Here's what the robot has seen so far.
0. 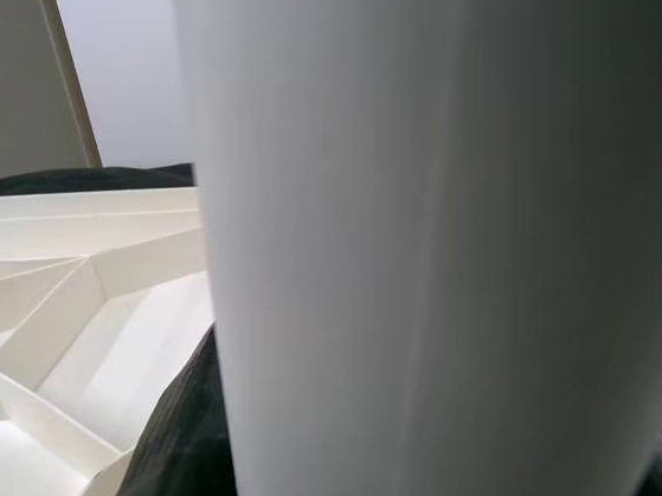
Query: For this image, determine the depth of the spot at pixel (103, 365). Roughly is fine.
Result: 24 cm from the camera.
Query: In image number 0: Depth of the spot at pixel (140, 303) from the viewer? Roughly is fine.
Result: 29 cm or so.
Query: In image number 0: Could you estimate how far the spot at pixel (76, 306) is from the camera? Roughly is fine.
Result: The spot at pixel (76, 306) sits about 28 cm away.
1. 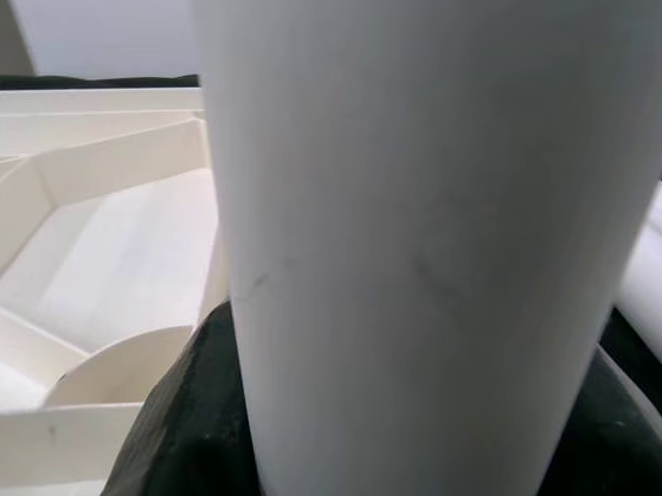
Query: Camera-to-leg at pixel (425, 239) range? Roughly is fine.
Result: Roughly 5 cm.
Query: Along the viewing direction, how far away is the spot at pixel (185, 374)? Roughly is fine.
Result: I'd say 6 cm.
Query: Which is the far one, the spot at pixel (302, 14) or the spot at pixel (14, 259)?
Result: The spot at pixel (14, 259), it's more distant.
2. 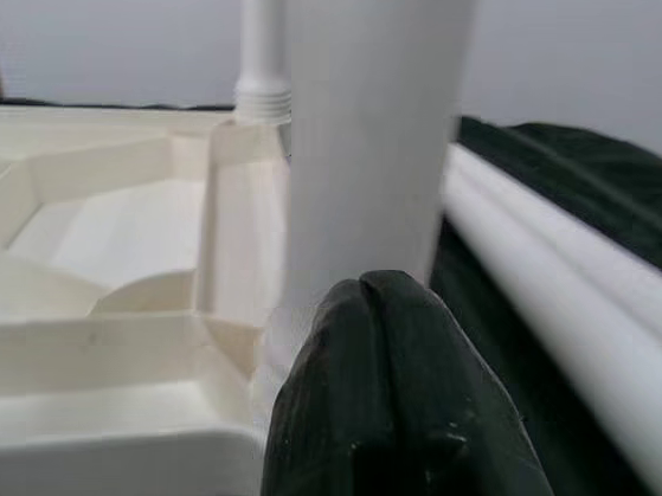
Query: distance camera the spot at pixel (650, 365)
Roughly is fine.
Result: Maybe 17 cm.
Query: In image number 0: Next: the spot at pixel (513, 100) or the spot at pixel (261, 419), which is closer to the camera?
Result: Closer: the spot at pixel (513, 100)
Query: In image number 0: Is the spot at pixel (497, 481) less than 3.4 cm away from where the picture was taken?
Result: No.
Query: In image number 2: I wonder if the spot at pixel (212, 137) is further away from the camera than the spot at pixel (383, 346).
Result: Yes.
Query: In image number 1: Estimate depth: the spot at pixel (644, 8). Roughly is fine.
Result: Somewhere near 4 cm.
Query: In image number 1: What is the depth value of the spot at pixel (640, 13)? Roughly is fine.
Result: The camera is 4 cm from the spot at pixel (640, 13).
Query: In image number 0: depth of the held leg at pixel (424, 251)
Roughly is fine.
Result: The held leg at pixel (424, 251) sits about 4 cm away.
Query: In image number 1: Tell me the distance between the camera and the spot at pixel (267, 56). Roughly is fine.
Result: I'd estimate 5 cm.
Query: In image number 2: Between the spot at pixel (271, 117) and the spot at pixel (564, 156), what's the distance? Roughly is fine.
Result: It comes to 30 cm.
